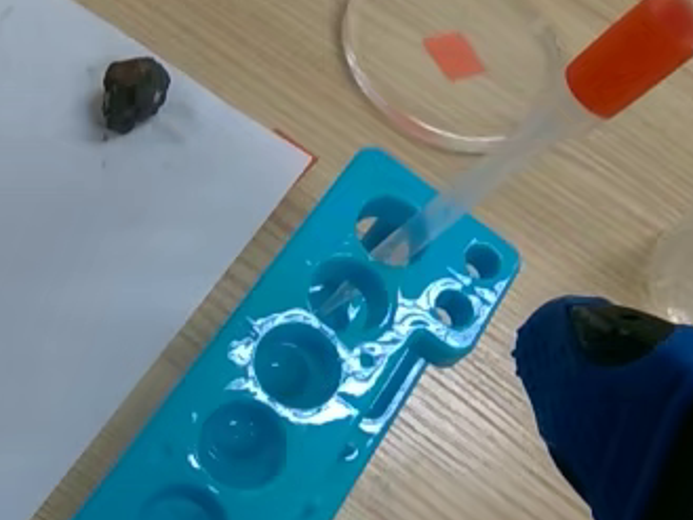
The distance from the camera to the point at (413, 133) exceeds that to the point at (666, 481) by twenty-two centimetres.
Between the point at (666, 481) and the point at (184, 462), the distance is ten centimetres.
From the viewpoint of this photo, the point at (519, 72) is thirty-four centimetres away.
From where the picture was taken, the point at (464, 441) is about twenty-six centimetres away.
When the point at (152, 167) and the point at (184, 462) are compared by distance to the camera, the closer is the point at (184, 462).
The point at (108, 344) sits twenty-four centimetres from the camera.
